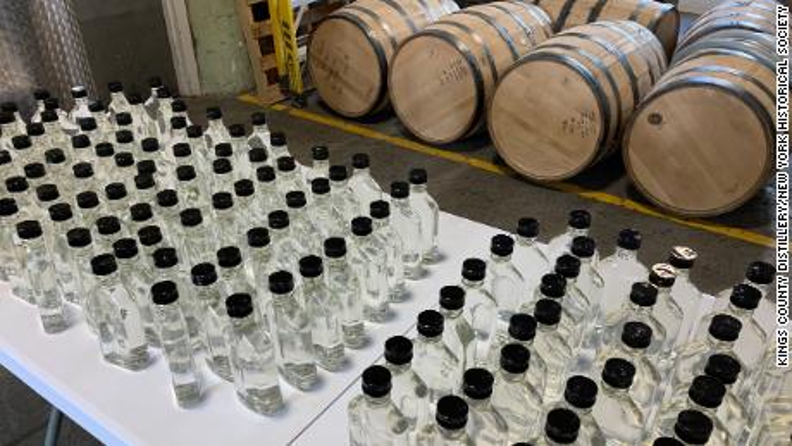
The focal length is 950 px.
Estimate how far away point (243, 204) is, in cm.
234.4
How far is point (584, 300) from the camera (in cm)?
215.0
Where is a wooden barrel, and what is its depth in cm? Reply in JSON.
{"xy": [572, 99], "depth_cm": 393.6}
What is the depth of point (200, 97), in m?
5.42
